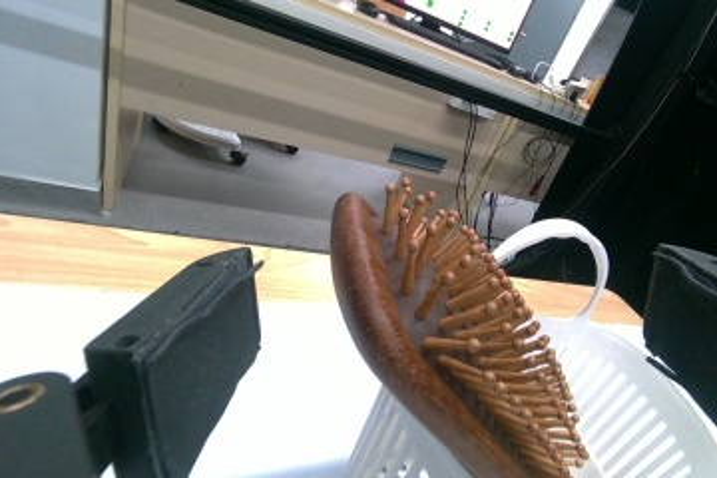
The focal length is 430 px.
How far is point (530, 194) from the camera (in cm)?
173.7
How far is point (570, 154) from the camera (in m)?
1.313
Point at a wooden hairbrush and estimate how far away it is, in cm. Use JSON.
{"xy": [457, 353], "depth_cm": 10.3}
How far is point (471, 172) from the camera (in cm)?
159.6
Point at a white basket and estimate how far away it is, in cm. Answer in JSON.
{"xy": [642, 429], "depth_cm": 23.4}
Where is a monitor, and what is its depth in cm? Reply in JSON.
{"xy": [486, 20], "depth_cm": 159.4}
